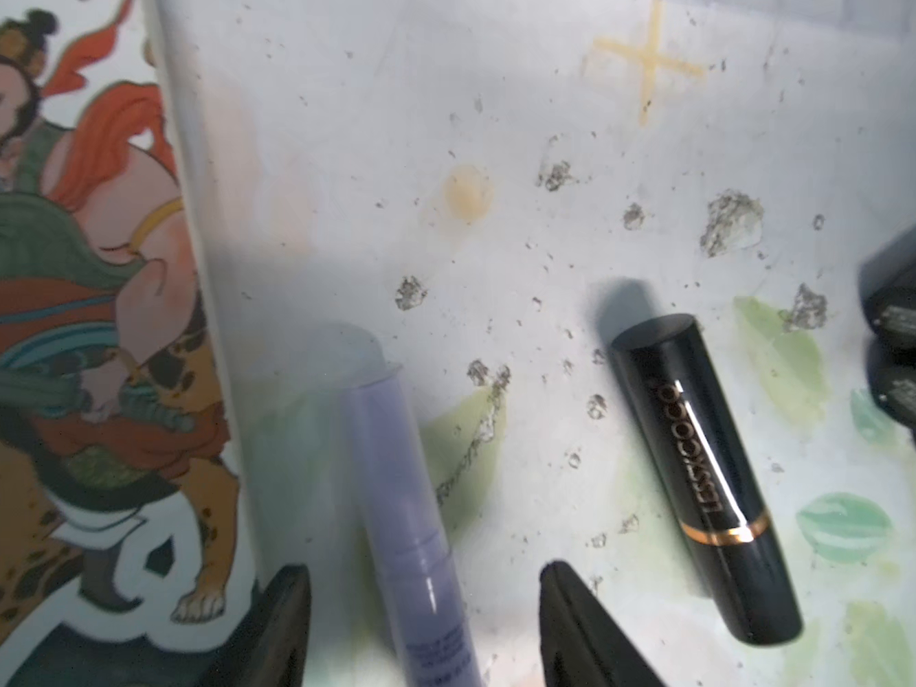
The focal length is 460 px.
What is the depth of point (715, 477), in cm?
11.2
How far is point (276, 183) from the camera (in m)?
0.105
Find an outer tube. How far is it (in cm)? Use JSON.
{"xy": [670, 380], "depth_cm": 11.0}
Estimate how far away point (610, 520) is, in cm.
12.3
